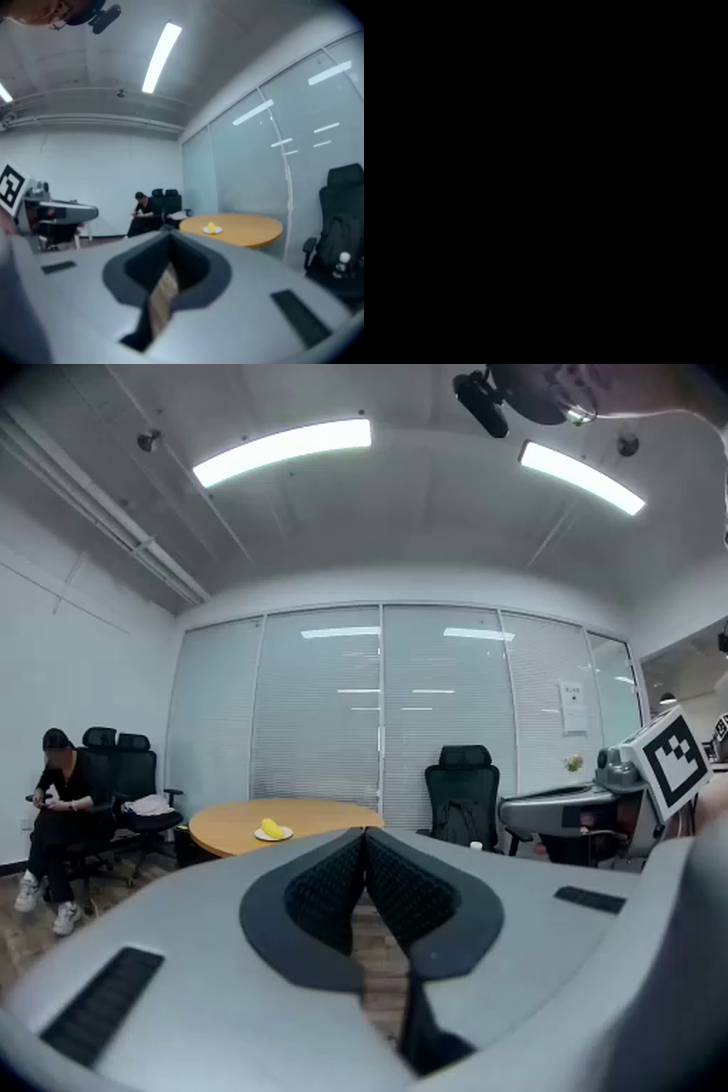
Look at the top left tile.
Could you estimate how far the cob located at <210, 227> is from the camera?
Options: 0.86 metres | 1.26 metres
Answer: 0.86 metres
Depth estimate for the surface at <202, 103>, please.
Options: 1.13 metres | 2.06 metres
Answer: 2.06 metres
Estimate, in the real 3D scene, the distance from the surface at <196, 85> to the cob located at <210, 227>.
Options: 1.26 metres | 0.58 metres | 0.27 metres | 2.73 metres
Answer: 2.73 metres
